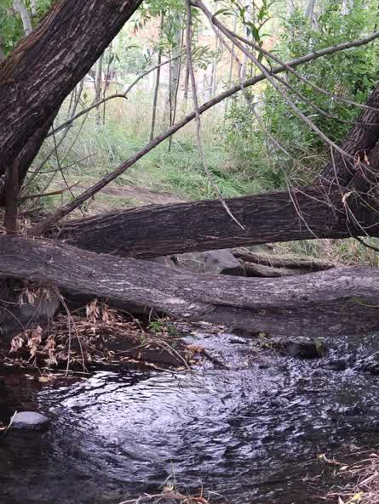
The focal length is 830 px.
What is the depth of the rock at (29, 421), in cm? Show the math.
Opposite edges: (10, 420), (49, 420)
Real size ≈ 20.5 cm
Size in the image = 49 - 10 = 39 px
Distance from the camera = focal length · real size / size in the image = 830 · 20.5 / 39 = 436.3 cm
